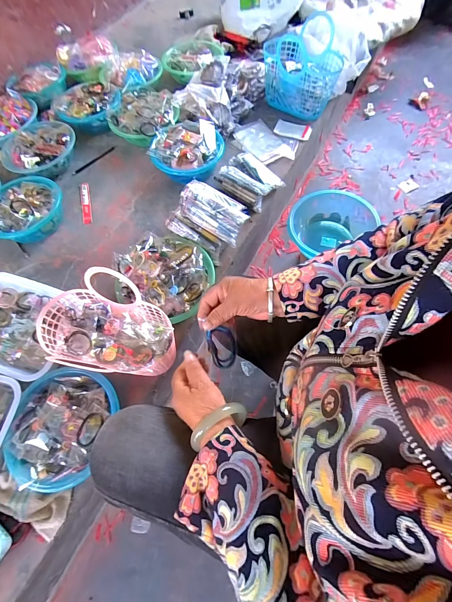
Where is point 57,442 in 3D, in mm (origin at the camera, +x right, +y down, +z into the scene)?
(-326, 274, 551)

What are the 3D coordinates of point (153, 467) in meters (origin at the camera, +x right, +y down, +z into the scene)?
(-0.084, 0.191, 0.328)

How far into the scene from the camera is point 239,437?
32.1cm

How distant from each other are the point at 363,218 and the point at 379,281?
2.903ft

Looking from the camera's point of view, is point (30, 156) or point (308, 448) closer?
point (308, 448)

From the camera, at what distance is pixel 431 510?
0.451 ft

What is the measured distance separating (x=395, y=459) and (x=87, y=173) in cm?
111.9

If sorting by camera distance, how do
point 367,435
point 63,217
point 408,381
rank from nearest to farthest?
point 408,381, point 367,435, point 63,217

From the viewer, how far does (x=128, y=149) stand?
3.315 ft

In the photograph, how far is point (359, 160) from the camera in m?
1.202

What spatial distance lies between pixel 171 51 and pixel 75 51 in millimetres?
397

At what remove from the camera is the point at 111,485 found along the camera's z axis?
0.328 metres

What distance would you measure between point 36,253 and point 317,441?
35.83 inches

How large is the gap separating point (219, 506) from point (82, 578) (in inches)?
26.00

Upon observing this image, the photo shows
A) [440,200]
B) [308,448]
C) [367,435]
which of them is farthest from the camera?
[440,200]

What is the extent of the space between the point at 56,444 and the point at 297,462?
52.0 cm

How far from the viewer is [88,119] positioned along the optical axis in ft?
3.282

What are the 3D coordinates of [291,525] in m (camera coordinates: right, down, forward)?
(0.061, 0.207, 0.263)

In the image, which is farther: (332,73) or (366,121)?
(366,121)

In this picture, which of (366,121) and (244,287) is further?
(366,121)

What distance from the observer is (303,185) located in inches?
45.38

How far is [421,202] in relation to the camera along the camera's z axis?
1.085 m

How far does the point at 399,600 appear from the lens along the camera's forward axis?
0.138m
